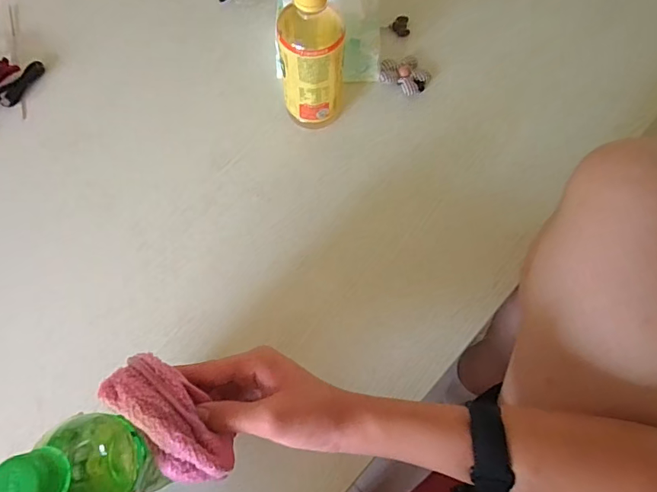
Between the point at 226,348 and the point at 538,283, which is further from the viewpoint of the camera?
the point at 226,348

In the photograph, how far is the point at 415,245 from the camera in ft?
1.60

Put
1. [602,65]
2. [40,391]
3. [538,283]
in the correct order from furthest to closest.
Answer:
[602,65]
[40,391]
[538,283]

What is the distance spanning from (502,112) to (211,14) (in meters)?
0.40

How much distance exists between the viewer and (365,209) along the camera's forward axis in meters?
0.50

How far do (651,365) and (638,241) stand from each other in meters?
0.09

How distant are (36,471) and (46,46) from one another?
0.55 meters

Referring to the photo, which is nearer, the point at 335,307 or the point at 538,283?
the point at 538,283

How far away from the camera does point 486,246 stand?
0.49 m

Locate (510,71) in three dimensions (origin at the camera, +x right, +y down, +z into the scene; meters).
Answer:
(0.234, -0.225, 0.562)

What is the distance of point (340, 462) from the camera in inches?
16.30

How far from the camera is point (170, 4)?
0.59m

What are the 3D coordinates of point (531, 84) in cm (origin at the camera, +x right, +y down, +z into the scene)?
(25.7, -20.4, 55.2)

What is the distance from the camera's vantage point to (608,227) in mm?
332

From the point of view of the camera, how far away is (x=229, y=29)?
0.58 metres

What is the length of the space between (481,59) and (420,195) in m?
0.22

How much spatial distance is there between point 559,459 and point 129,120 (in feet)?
1.84

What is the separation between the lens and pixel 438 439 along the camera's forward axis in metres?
0.31

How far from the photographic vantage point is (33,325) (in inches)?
17.82

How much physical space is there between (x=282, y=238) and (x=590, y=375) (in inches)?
12.42

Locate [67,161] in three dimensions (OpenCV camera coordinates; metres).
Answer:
(-0.312, -0.101, 0.523)

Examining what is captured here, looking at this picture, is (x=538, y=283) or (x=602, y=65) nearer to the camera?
(x=538, y=283)

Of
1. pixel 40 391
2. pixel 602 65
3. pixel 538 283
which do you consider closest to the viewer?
pixel 538 283
